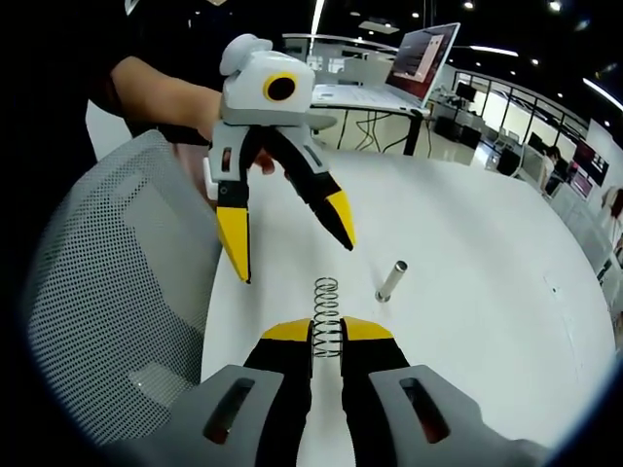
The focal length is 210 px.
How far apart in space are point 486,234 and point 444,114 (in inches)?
191.54

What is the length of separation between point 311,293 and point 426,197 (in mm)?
307

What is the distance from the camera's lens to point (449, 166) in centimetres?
51.7

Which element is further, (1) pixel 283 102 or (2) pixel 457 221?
(2) pixel 457 221

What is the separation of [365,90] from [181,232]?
0.559 meters

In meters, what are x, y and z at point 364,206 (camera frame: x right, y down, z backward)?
(0.073, -0.040, -0.328)

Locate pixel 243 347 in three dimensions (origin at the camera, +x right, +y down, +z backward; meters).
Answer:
(-0.070, 0.109, -0.161)

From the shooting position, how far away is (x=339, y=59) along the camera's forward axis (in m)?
3.625

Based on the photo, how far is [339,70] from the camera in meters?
3.791

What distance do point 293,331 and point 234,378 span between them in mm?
44

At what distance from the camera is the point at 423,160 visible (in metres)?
0.524

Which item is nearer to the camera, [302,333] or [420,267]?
[302,333]

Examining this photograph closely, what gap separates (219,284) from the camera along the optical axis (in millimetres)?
207

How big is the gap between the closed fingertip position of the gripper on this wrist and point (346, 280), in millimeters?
103

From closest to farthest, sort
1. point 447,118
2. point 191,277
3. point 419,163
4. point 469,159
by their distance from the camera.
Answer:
point 191,277 < point 419,163 < point 469,159 < point 447,118

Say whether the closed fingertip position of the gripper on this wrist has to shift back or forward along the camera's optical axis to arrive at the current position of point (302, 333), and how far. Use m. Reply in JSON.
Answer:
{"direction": "back", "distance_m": 0.036}

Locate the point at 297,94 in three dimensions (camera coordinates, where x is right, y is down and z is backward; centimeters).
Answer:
(-1.8, -11.1, -14.1)

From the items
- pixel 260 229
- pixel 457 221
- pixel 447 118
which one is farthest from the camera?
pixel 447 118

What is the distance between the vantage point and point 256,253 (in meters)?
0.244

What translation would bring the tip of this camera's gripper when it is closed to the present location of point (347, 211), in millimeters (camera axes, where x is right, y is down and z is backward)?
(18, -77, -38)

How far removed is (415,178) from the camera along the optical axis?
426 mm

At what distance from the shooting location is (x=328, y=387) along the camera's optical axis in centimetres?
14.0

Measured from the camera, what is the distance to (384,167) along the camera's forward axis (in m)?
0.448

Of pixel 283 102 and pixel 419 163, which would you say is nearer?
pixel 283 102

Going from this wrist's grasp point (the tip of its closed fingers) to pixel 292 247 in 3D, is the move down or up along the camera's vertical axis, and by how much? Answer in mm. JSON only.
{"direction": "up", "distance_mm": 41}

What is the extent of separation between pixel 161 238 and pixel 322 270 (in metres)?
0.183

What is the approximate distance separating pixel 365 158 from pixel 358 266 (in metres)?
0.332
